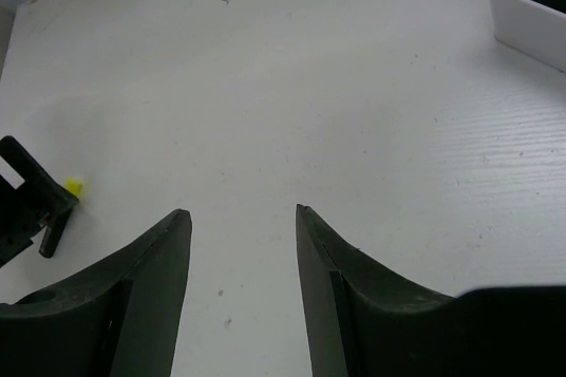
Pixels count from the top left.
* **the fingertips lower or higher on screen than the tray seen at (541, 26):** lower
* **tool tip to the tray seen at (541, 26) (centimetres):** 23.2
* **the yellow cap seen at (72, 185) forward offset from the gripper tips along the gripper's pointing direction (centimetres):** 23.9
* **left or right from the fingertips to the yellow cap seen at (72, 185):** left
